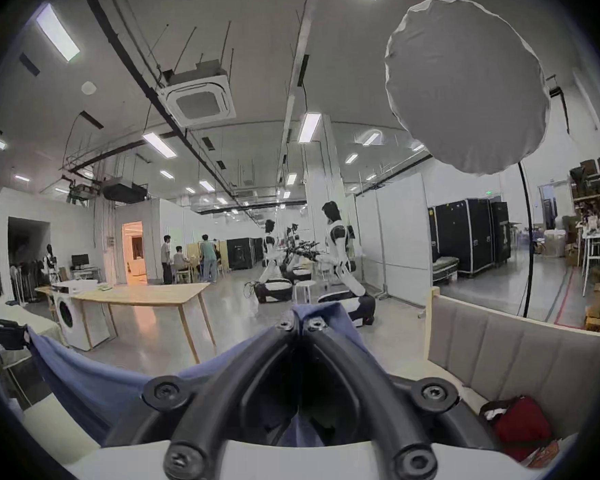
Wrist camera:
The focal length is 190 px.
Query: Can you tell how far the surface at (328, 234) is from the camera?
A) 1.32 m
B) 2.27 m
Result: B
Query: Checking: how far is the surface at (433, 238) from my camera right now?
A) 1.94 m
B) 3.60 m
C) 6.67 m
Result: B
Query: Where along the depth axis is the surface at (332, 232), counting from the camera?
A) 2.15 m
B) 1.01 m
Result: A
Query: Of the surface at (255, 134) and the surface at (197, 317), which lies nearer to the camera?
A) the surface at (255, 134)
B) the surface at (197, 317)
Result: B
Query: Say the depth of the surface at (403, 135).
A) 3.37 m
B) 6.45 m
C) 23.55 m
D) 12.32 m
Result: B
Query: How far is the surface at (270, 167) from where the picture was taken?
A) 28.96 m
B) 8.08 m
C) 18.92 m
D) 12.37 m
Result: B
